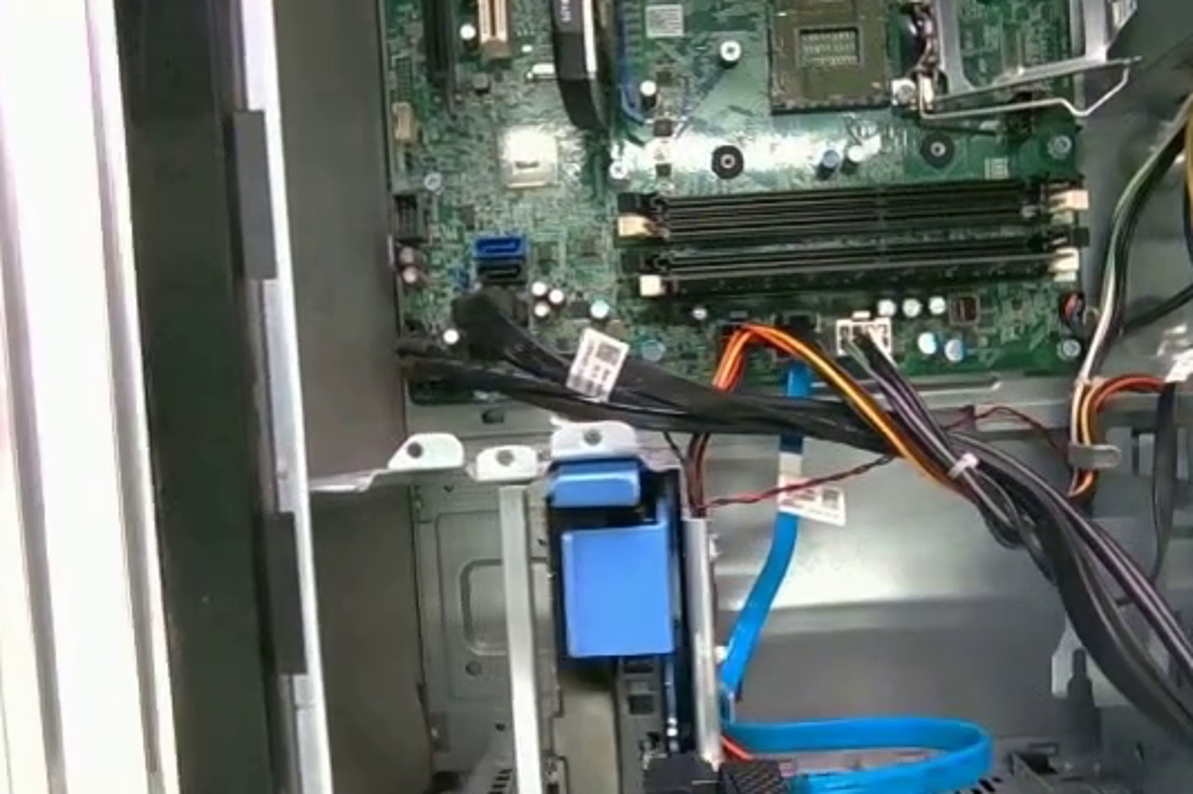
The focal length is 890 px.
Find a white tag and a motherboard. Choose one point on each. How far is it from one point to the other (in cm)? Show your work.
White tag: pixel (598, 361), depth ≈ 24.9 cm
Motherboard: pixel (668, 135), depth ≈ 31.6 cm
Difference in the image plane ≈ 9.1 cm
Depth difference = 31.6 - 24.9 = 6.7 cm
Distance = √(difference in the image plane² + depth difference²) = √(9.1² + 6.7²) = 11.3 cm
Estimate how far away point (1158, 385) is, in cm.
27.9
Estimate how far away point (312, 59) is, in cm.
23.6
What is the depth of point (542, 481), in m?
0.187
